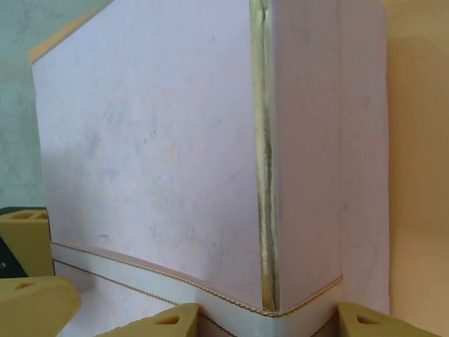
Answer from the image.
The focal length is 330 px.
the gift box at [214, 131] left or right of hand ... Left
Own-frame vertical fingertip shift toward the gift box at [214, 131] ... Up
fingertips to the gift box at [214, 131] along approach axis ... 0.5 inches
